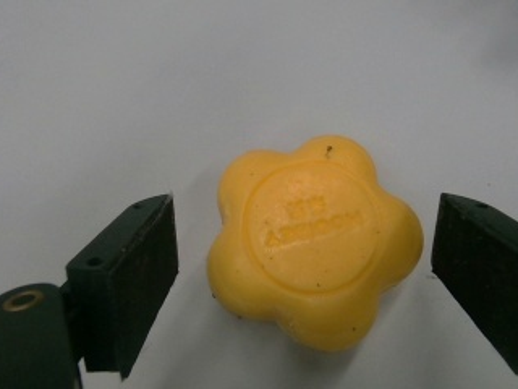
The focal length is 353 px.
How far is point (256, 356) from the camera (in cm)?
11.8
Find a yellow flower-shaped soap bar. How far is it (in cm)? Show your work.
Pixel: (314, 242)
Opposite edges: (219, 194), (406, 276)
Size in pixels = sqrt((406 - 219)^2 + (276 - 194)^2) = 204 px
Real size ≈ 5.9 cm
Distance from the camera = focal length * real size / size in pixels = 353 * 5.9 / 204 = 10.2 cm
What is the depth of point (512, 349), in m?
0.071
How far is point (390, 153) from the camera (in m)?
0.143
